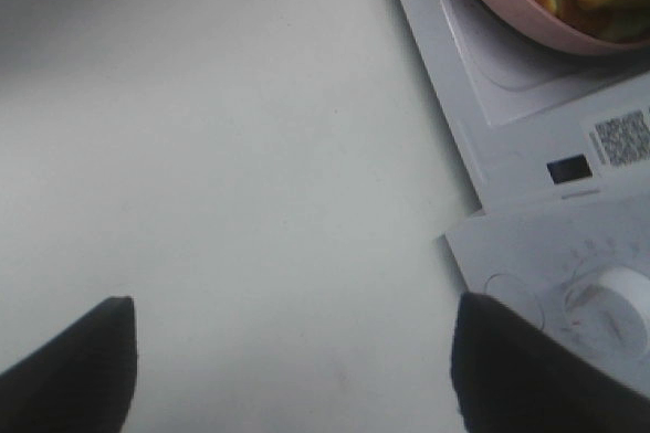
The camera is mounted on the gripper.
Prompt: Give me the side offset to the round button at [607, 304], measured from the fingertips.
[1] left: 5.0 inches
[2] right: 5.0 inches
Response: 2

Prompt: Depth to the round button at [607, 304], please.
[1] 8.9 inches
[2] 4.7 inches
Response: 1

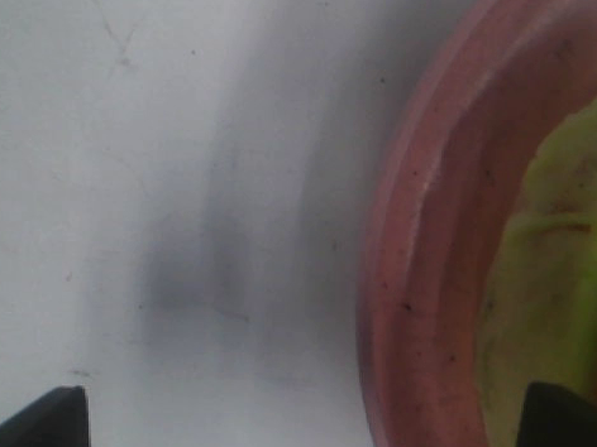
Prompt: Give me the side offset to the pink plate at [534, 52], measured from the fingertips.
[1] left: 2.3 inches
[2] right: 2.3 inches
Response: 2

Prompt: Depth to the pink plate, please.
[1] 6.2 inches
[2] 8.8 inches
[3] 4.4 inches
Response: 1

